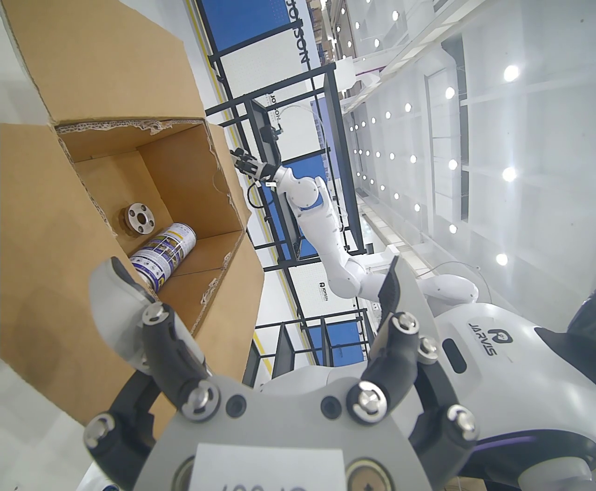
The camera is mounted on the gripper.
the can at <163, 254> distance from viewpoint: 14.4 inches
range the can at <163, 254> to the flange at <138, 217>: 3.4 inches
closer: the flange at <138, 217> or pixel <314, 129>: The flange at <138, 217>
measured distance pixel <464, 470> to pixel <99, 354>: 21.2 inches
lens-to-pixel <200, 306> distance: 11.8 inches
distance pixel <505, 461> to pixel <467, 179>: 208.0 inches
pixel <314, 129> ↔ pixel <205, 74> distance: 55.6 inches
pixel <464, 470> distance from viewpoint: 12.6 inches
